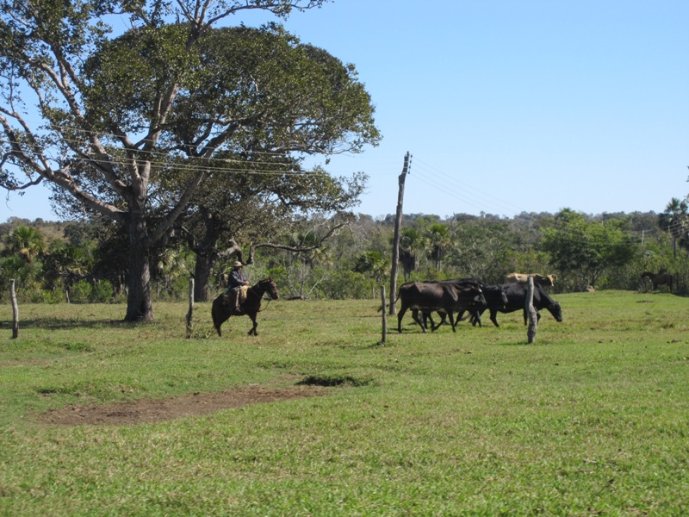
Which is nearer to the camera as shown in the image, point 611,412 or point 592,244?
point 611,412

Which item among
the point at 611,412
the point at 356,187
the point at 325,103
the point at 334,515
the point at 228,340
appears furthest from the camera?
the point at 356,187

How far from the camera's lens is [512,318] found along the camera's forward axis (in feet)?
103

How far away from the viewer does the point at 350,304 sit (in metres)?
40.8

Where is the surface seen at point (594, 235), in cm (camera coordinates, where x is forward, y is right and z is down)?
(6366, 2026, -185)

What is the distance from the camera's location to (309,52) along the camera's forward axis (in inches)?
1451

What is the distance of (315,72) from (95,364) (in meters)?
15.6

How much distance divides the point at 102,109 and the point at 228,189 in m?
10.1

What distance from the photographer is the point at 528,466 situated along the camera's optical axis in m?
8.41

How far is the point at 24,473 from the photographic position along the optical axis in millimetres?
8461

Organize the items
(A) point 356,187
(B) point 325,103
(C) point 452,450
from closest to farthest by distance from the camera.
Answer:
(C) point 452,450 < (B) point 325,103 < (A) point 356,187

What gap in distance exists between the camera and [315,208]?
121 feet

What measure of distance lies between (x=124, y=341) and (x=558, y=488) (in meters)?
17.4

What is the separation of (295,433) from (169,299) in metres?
38.8

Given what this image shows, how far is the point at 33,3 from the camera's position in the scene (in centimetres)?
2606

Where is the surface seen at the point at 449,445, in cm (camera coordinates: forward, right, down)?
(948, 126, 225)

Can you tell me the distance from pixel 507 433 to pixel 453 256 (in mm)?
59822

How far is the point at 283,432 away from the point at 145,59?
63.2ft

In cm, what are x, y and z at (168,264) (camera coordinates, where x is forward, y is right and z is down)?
(4731, -1060, 39)

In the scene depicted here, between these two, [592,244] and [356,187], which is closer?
[356,187]

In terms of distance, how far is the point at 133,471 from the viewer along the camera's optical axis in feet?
28.4

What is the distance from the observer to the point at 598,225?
6662 cm

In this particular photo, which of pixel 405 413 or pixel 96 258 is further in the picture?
pixel 96 258
